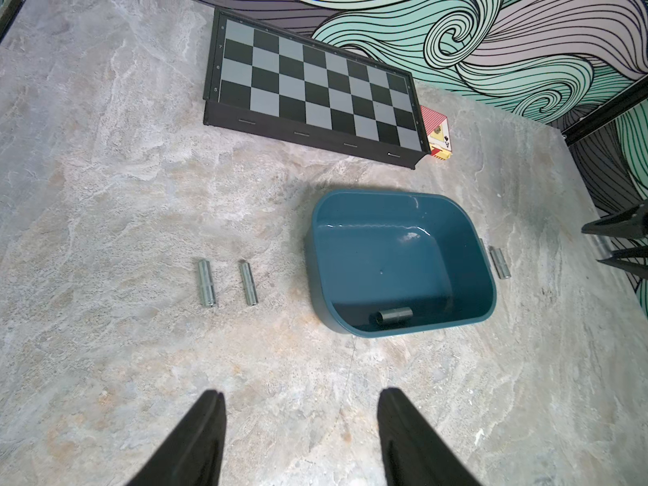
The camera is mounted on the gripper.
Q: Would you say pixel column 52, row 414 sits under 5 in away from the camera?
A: Nope
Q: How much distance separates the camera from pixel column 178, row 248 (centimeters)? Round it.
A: 29
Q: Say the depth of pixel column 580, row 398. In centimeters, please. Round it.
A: 43
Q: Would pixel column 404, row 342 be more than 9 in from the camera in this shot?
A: Yep
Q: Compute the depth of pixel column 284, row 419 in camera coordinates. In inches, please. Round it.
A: 11
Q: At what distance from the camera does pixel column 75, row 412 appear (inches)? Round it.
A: 8
